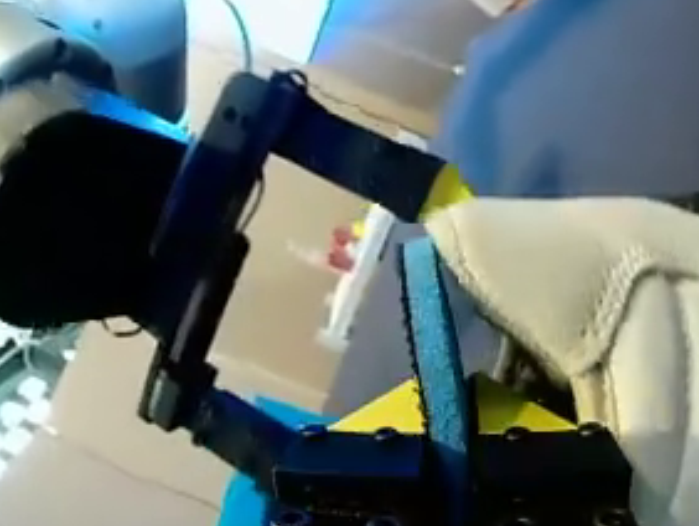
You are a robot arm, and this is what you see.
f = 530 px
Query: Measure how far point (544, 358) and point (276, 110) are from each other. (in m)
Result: 0.111 metres
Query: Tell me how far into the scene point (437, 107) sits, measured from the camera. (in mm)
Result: 2163 millimetres
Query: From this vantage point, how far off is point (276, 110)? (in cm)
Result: 15.6 centimetres
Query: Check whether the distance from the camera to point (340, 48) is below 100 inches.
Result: Yes
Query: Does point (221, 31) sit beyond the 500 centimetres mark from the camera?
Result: No
